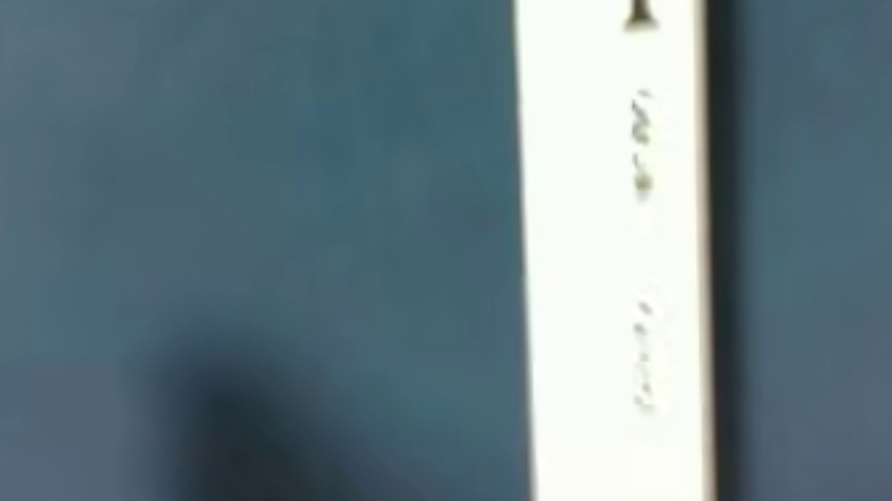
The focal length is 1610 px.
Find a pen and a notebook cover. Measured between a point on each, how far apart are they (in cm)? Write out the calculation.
Pen: at (609, 92), depth ≈ 13.0 cm
Notebook cover: at (196, 116), depth ≈ 15.0 cm
Gap across the image ≈ 3.7 cm
Depth gap = 15.0 − 13.0 = 2.0 cm
Straight-line distance = √(gap across the image² + depth gap²) = √(3.7² + 2.0²) = 4.2 cm
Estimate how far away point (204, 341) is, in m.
0.155
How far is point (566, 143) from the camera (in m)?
0.132
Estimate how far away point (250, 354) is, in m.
0.155
